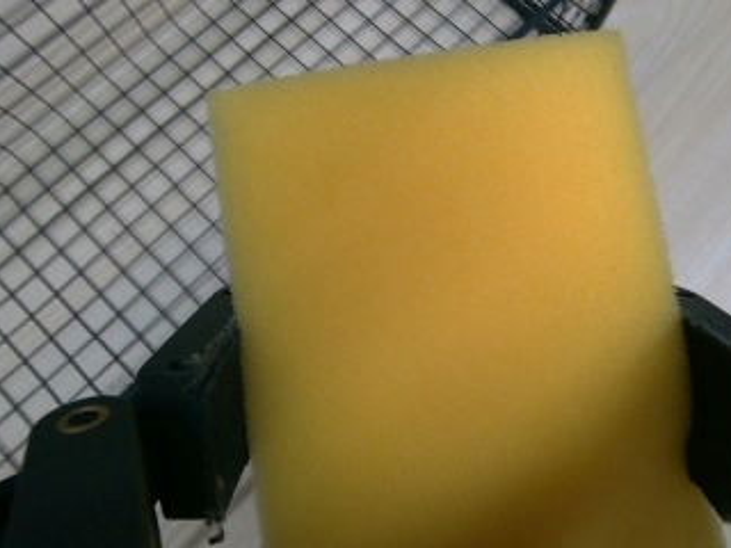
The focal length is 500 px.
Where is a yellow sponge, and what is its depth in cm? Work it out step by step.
Pixel: (469, 384)
Endpoints: (245, 346), (670, 285)
Apparent size = sqrt((670 - 245)^2 + (346 - 285)^2) = 429 px
Actual size ≈ 6.9 cm
Depth = focal length * actual size / apparent size = 500 * 6.9 / 429 = 8.0 cm
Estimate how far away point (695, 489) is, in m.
0.080
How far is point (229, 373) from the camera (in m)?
0.075
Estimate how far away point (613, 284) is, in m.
0.077
